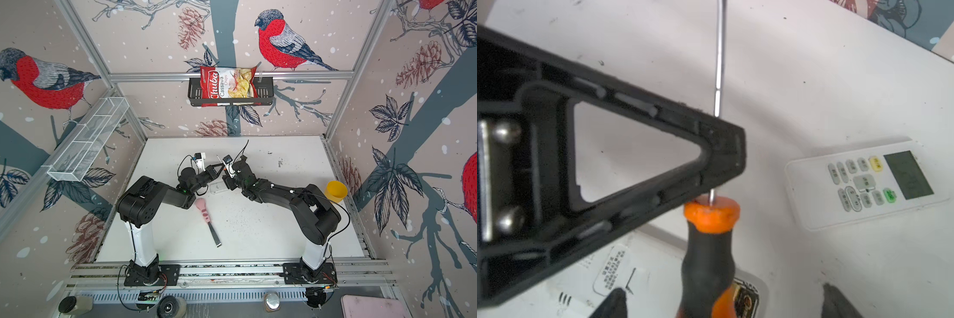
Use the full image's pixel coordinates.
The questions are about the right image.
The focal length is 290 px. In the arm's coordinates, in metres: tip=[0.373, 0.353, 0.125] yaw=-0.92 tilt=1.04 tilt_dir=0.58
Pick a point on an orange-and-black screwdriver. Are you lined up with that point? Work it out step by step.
Orange-and-black screwdriver: at (709, 283)
Spot straight below the gripper: (723, 300)
Error right in the picture ≈ -0.006 m
Error up in the picture ≈ 0.004 m
Picture right, in the arm's axes = (cos(yaw), sin(yaw)) = (cos(-0.92), sin(-0.92)) = (0.606, -0.796)
Picture up, in the arm's axes = (-sin(yaw), cos(yaw)) = (0.796, 0.606)
Move = error right × picture right + error up × picture up = -0.006 × (0.606, -0.796) + 0.004 × (0.796, 0.606) = (0.000, 0.007) m
Target = tip + move = (0.373, 0.353) + (0.000, 0.007) = (0.373, 0.360) m
Length of the move = √(0.000² + 0.007²) = 0.007 m
Lined up (within 0.02 m)? 0.007 < 0.02, so yes
